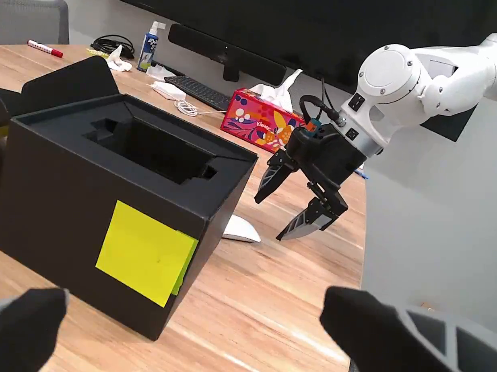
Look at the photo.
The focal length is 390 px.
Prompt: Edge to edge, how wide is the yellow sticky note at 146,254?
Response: Just about 8.0 centimeters.

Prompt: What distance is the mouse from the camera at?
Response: It's about 61.2 centimeters away.

